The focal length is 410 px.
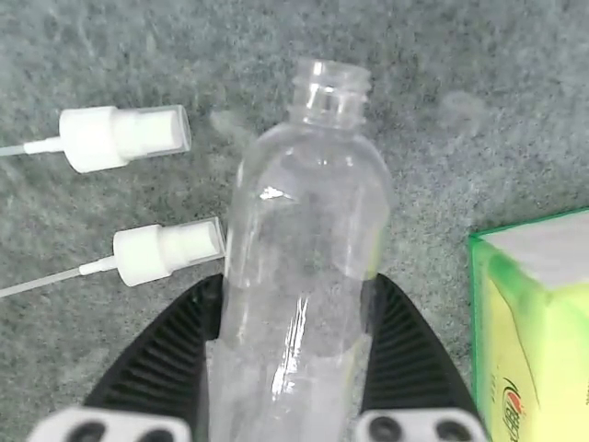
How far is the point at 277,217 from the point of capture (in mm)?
127

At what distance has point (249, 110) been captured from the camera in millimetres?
168

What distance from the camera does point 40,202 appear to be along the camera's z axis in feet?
0.564

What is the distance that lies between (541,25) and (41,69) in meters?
0.197

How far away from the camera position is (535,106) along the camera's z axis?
0.179 m

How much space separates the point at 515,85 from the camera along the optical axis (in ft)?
0.576

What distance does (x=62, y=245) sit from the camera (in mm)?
178

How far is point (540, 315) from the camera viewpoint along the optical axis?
0.143 metres

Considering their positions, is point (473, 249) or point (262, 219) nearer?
point (262, 219)

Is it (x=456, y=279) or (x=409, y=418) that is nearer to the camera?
(x=409, y=418)

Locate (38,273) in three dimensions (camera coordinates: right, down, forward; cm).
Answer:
(-11.5, 2.3, 18.1)

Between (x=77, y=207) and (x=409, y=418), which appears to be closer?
(x=409, y=418)

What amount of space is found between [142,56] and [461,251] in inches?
6.38

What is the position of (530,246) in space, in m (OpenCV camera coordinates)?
(0.093, 0.010, 0.171)

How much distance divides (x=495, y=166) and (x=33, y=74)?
0.193 m

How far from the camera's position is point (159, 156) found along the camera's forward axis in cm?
17.1

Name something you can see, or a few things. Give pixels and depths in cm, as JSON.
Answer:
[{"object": "bottle", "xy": [307, 183], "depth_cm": 12.6}]

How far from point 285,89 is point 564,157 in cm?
12.9
